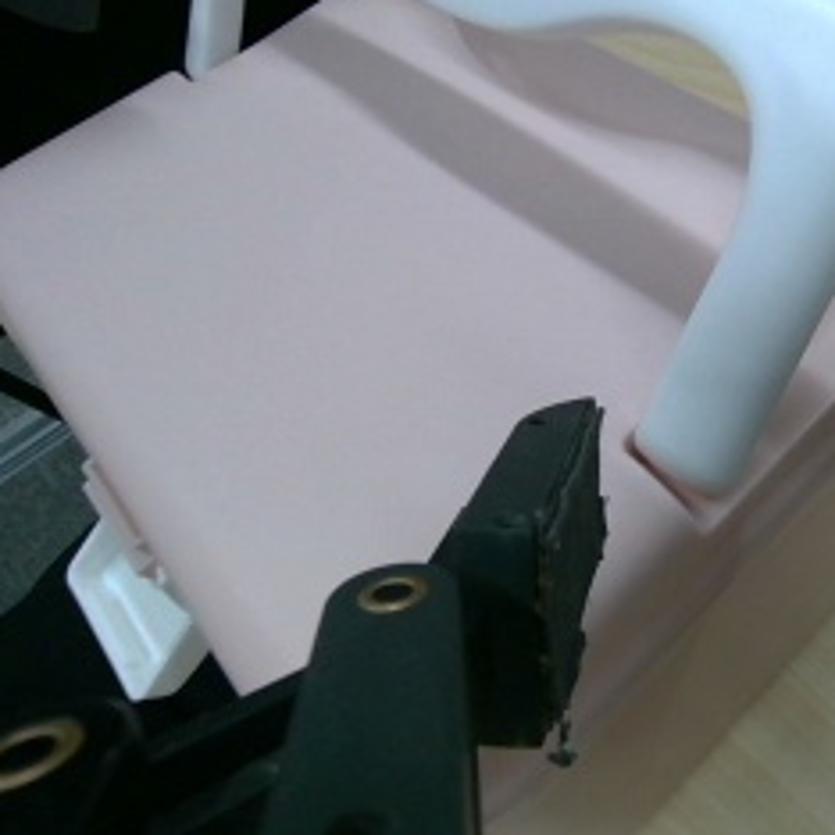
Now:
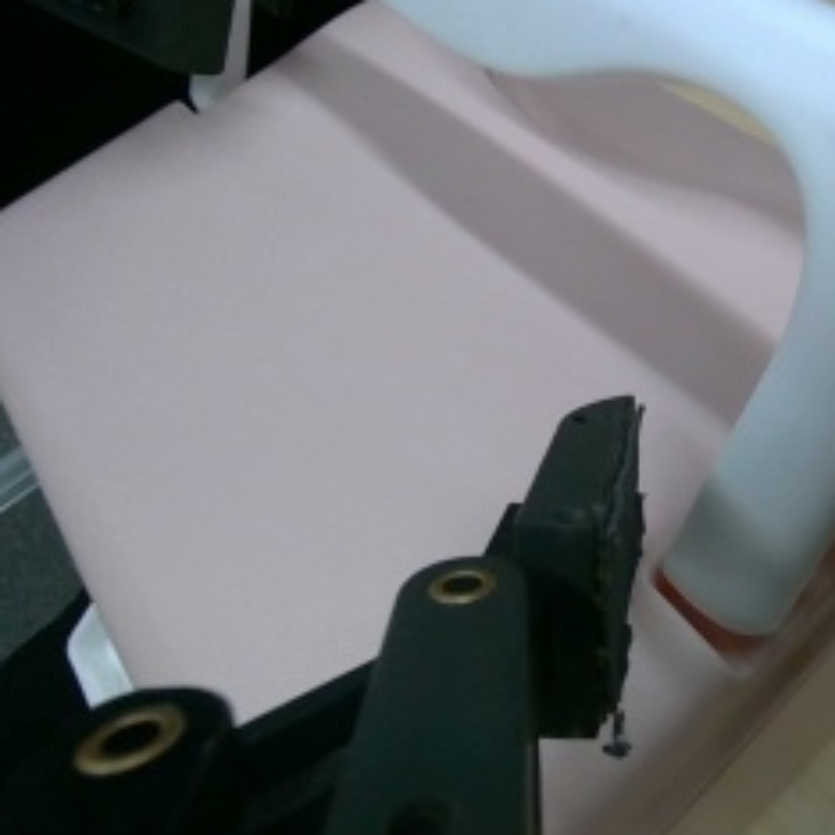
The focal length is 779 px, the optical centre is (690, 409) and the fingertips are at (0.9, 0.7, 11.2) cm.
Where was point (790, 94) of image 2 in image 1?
[740, 33]
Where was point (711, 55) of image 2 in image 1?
[674, 2]
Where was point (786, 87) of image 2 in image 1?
[735, 26]
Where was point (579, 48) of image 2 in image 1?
out of view
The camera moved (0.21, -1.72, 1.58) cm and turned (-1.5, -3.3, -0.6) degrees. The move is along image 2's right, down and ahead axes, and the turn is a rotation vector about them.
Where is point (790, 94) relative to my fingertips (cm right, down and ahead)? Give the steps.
Same point in image 1: (740, 33)
Lens distortion: small
Corrected for the turn = (740, 33) rotated by (1.5, 3.3, 0.6) degrees = (790, 6)
Parallax in y = 6 − 94 = -88 px
Pixels from centre = 6 − 409 = -403 px
Depth = (focal length × move down − pixels from centre × move ahead) ÷ parallax = (779 × (-1.72) − (-403) × 1.58) ÷ (-88) = (-1339.88 − (-636.74)) ÷ (-88) = -703.14 ÷ (-88) = 8.0 cm
Right of the camera = (x − centre x) × depth ÷ focal length = (790 − 690) × 8.0 ÷ 779 = 1.0 cm
Down from the camera = (y − centre y) × depth ÷ focal length = (94 − 409) × 8.0 ÷ 779 = -3.2 cm
Offset = (right, down, depth) − fingertips = (1.0, -3.2, 8.0) − (0.9, 0.7, 11.2) = (0.1, -3.9, -3.2) cm
Between the fingers? no
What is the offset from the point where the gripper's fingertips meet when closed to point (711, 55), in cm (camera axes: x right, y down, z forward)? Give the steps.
Same point in image 1: (674, 2)
Lens distortion: small
Corrected for the turn = (674, 2) rotated by (1.5, 3.3, 0.6) degrees = (723, -25)
Parallax in y = -25 − 55 = -80 px
Pixels from centre = -25 − 409 = -434 px
Depth = (focal length × move down − pixels from centre × move ahead) ÷ parallax = (779 × (-1.72) − (-434) × 1.58) ÷ (-80) = (-1339.88 − (-685.72)) ÷ (-80) = -654.16 ÷ (-80) = 8.2 cm
Right of the camera = (x − centre x) × depth ÷ focal length = (711 − 690) × 8.2 ÷ 779 = 0.2 cm
Down from the camera = (y − centre y) × depth ÷ focal length = (55 − 409) × 8.2 ÷ 779 = -3.7 cm
Offset = (right, down, depth) − fingertips = (0.2, -3.7, 8.2) − (0.9, 0.7, 11.2) = (-0.7, -4.4, -3.0) cm
Between the fingers? no
